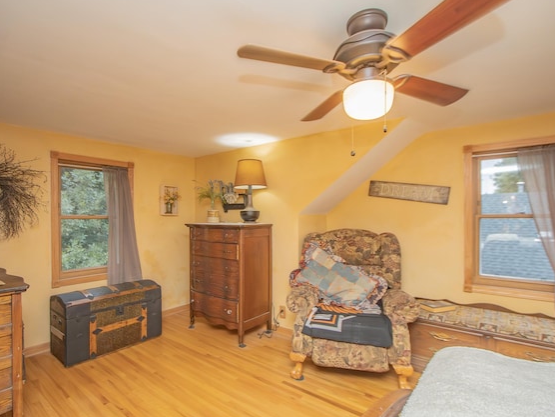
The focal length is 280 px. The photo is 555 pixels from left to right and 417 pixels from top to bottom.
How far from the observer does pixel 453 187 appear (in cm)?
281

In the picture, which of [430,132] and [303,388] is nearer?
[303,388]

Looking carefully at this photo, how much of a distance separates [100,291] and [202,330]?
3.96 ft

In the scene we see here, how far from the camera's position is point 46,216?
9.57 feet

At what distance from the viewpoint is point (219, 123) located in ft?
8.77

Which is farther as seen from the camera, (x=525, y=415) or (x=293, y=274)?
(x=293, y=274)

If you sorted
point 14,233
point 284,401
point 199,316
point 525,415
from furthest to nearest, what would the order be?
1. point 199,316
2. point 14,233
3. point 284,401
4. point 525,415

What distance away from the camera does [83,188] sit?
3.26m

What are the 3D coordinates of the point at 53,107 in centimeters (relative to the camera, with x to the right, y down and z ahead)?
(-178, -80, 225)

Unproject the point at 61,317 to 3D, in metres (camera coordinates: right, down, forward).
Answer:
(-2.02, 1.02, 2.65)

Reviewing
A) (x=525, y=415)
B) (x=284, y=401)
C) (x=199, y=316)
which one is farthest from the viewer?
(x=199, y=316)

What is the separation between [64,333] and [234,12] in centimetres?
299

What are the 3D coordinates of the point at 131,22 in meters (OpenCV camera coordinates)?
(-0.64, -0.82, 1.24)

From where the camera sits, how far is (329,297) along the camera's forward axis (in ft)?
8.96

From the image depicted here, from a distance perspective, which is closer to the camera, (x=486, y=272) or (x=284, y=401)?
(x=284, y=401)

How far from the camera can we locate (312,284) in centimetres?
278

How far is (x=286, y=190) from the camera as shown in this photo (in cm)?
330

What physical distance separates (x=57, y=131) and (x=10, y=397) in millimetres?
2381

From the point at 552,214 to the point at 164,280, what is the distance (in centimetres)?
428

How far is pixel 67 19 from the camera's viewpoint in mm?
1225

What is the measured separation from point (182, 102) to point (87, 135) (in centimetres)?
161

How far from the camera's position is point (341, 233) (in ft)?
10.4

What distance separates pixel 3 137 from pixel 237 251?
2442 millimetres
